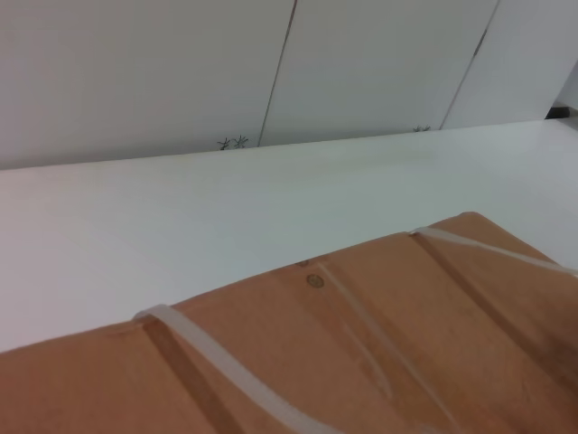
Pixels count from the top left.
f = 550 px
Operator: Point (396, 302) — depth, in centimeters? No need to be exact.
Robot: 50 cm
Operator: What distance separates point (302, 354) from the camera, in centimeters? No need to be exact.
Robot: 42 cm
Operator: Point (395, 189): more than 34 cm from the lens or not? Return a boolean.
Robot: True
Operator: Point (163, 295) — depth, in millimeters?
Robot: 470 mm
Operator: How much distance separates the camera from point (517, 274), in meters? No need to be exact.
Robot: 0.59 m
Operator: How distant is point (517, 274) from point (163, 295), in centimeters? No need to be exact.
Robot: 37 cm
